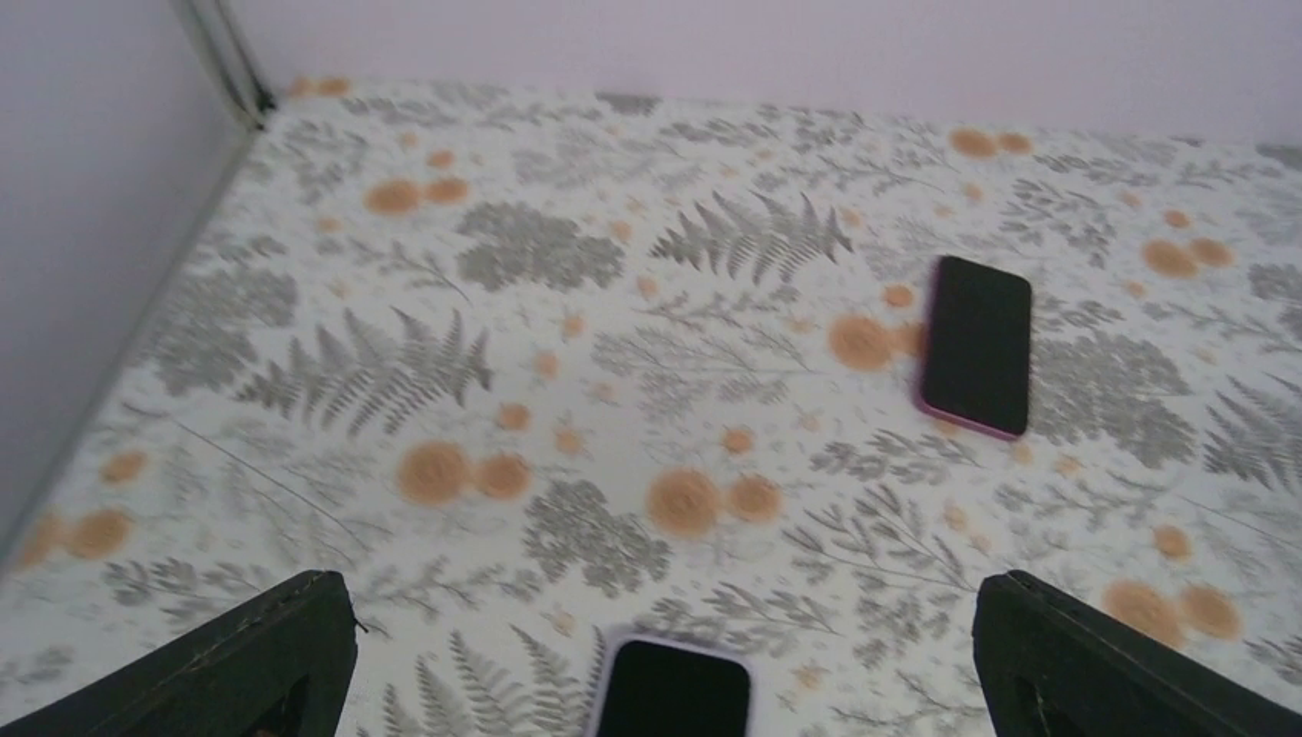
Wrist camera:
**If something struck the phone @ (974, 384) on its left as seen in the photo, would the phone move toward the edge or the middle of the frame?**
the edge

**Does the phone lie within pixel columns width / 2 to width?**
yes

